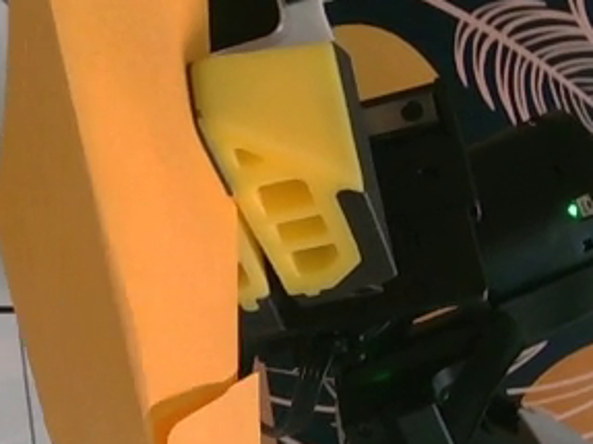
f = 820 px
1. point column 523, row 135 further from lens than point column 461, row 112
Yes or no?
No
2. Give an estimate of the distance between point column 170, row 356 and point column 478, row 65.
About 717 millimeters.
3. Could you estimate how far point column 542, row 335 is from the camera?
It's roughly 304 millimeters from the lens.
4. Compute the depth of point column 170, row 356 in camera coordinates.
The camera is 122 millimeters from point column 170, row 356.
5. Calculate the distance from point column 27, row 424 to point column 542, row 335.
Roughly 271 millimeters in a straight line.
